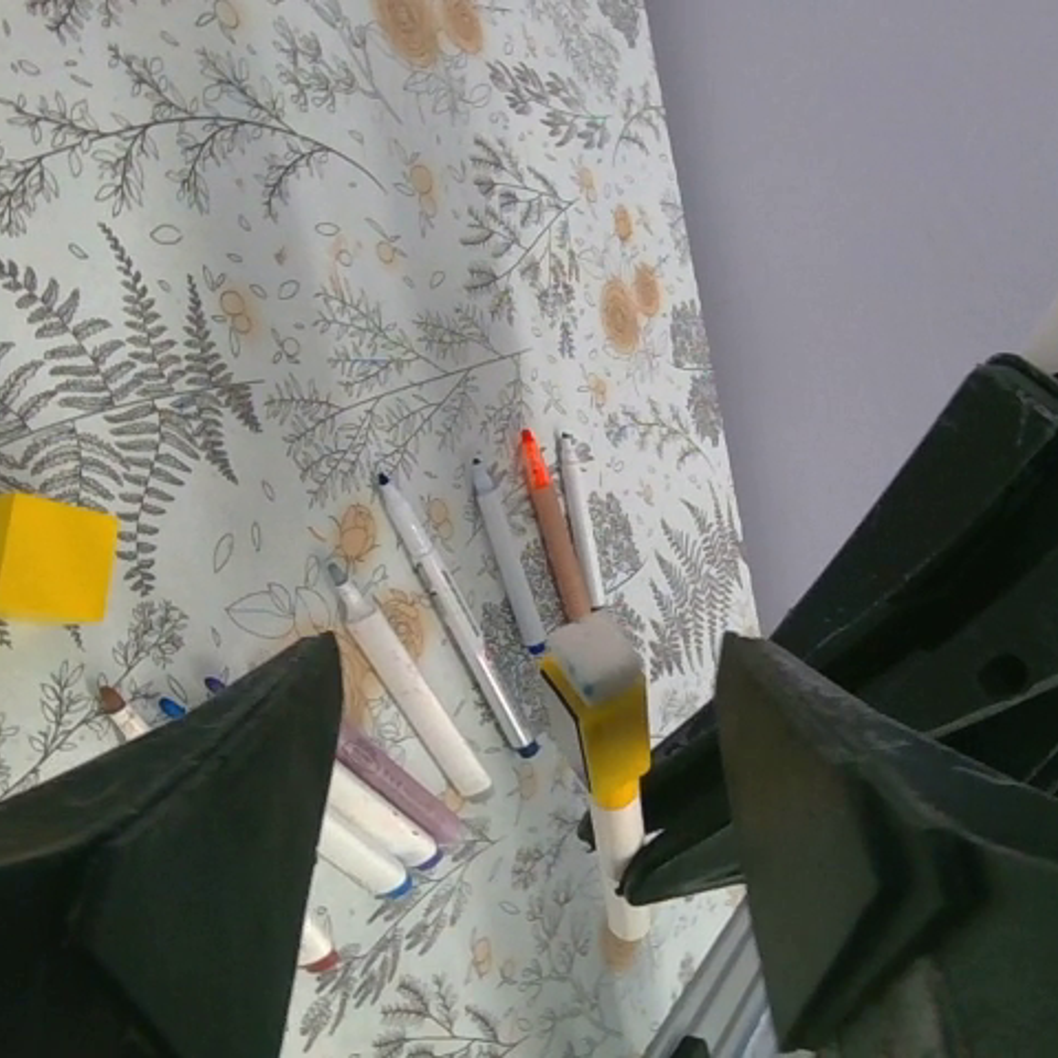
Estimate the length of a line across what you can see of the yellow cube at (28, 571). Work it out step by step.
True span ≈ 2.7 cm
Edge pixels: (23, 620), (38, 495)
Apparent span = sqrt((38 - 23)^2 + (620 - 495)^2) = 126 px
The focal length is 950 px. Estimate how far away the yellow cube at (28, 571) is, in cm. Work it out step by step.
Depth = focal length * true span / apparent span = 950 * 2.7 / 126 = 20.4 cm
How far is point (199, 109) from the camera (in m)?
0.284
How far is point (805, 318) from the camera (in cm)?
58.5
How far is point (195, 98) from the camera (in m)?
0.283
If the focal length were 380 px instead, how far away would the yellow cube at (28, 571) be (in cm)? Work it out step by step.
Depth = focal length * true span / apparent span = 380 * 2.7 / 126 = 8.1 cm
